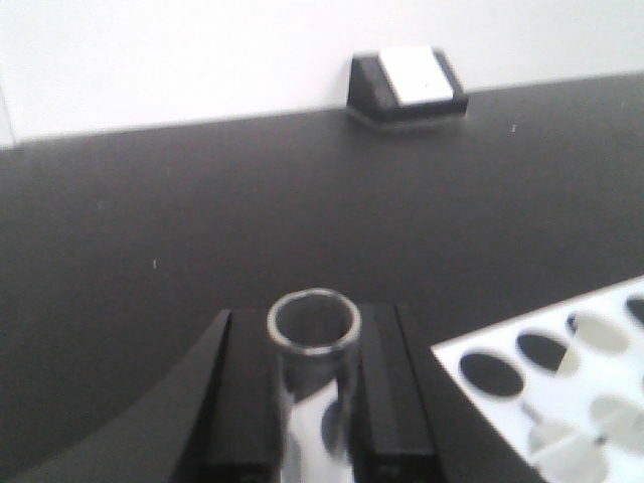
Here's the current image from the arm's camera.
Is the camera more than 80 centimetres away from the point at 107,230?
nope

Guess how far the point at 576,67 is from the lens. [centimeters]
The depth is 90.8 centimetres.

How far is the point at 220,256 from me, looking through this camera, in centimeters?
40.0 centimetres or so.

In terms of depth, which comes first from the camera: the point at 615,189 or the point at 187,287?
The point at 187,287, by the look of it.

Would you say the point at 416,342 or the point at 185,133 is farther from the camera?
My answer is the point at 185,133.

